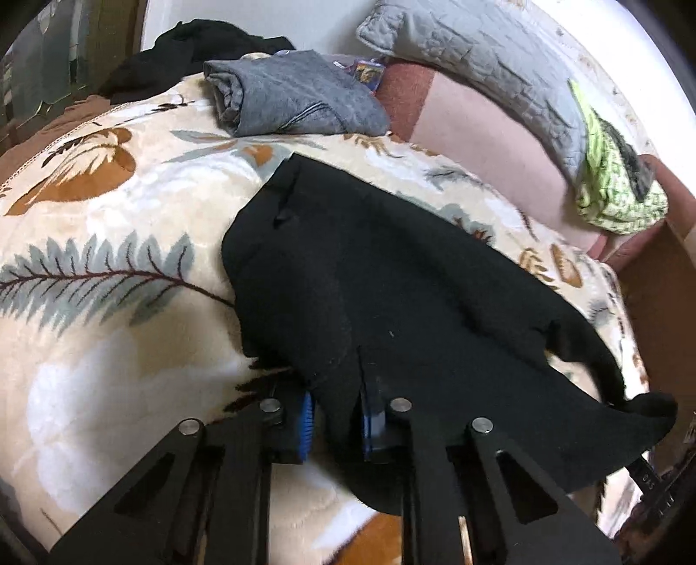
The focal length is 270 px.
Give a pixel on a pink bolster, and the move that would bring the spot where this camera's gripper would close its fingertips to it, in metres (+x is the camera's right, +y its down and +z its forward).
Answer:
(492, 144), offset (0.324, -0.323, 0.295)

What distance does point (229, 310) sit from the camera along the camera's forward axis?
0.448 feet

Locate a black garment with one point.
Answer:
(192, 52)

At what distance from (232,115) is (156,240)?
0.195 m

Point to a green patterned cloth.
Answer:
(618, 191)

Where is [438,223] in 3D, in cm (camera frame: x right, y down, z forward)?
(8.2, -4.8, 19.6)

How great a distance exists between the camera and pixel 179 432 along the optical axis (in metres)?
0.062

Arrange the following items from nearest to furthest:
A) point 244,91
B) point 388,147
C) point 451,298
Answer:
point 451,298 → point 244,91 → point 388,147

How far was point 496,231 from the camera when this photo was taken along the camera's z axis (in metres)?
0.315

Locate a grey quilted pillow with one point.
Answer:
(479,57)

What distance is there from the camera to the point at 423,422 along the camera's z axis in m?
0.070

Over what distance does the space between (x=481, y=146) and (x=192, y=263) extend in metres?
0.551

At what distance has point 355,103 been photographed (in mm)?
329

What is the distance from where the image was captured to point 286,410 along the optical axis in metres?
0.080

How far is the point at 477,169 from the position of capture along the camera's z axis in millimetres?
463

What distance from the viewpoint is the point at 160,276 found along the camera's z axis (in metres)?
0.127

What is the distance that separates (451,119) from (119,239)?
55.0cm

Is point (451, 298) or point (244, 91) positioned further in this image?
point (244, 91)

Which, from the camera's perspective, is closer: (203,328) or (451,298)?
(203,328)

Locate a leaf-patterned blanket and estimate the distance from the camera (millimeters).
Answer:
(109,226), 133 millimeters

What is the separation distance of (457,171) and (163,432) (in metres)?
0.501

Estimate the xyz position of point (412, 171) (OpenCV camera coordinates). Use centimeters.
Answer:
(10.7, -15.5, 33.5)
